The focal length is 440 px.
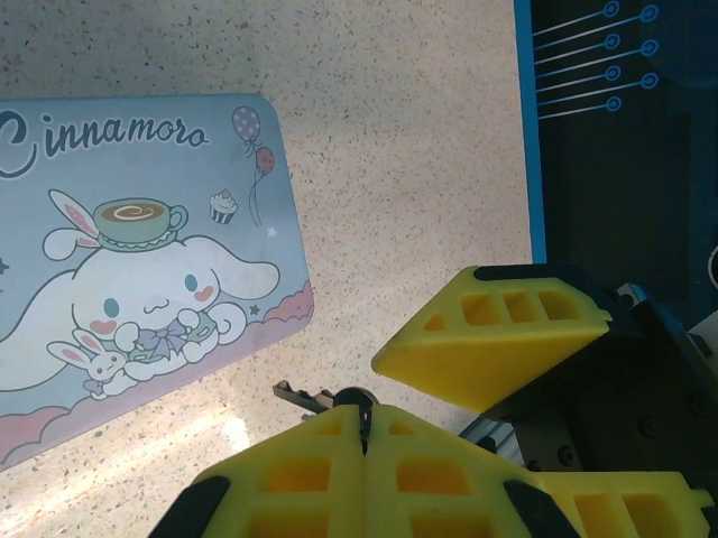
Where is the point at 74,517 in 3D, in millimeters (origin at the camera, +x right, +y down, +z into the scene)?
(-158, 138, 239)

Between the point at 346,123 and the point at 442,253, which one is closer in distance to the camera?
the point at 346,123

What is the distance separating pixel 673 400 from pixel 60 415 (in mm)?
210

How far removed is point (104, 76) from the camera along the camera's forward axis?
0.238 metres

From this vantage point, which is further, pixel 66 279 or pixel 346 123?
pixel 346 123

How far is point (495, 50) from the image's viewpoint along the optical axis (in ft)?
1.697

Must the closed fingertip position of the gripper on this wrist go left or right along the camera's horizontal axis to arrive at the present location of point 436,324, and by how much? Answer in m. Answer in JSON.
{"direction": "right", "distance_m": 0.020}

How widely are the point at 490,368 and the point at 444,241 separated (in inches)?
13.66

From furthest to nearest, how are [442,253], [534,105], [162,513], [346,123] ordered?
[534,105], [442,253], [346,123], [162,513]

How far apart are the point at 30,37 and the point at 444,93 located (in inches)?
13.87

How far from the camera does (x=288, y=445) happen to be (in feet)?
0.235

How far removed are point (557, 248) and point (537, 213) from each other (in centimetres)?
6.3

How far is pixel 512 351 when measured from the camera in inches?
4.77

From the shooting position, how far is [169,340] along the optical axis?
0.646 feet

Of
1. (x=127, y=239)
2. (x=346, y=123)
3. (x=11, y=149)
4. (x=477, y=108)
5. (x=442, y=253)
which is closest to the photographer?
(x=11, y=149)

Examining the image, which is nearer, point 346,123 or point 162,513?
point 162,513

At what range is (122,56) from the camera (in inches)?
9.58

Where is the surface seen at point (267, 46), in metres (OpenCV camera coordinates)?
(-0.064, -0.157, 0.306)

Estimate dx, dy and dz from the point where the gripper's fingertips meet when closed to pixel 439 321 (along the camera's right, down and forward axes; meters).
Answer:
(0.021, -0.020, 0.026)

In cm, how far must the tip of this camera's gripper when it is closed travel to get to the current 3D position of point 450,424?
43.4

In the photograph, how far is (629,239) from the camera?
577 mm

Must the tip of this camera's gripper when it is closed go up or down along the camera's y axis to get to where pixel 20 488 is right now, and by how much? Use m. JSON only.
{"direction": "down", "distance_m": 0.079}

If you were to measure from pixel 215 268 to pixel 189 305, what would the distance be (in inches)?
0.84

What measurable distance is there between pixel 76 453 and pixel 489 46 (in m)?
0.546

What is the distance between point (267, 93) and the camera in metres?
0.309

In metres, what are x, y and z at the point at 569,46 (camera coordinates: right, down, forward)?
(0.277, -0.292, 0.569)

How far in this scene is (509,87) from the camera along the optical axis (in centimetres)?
54.5
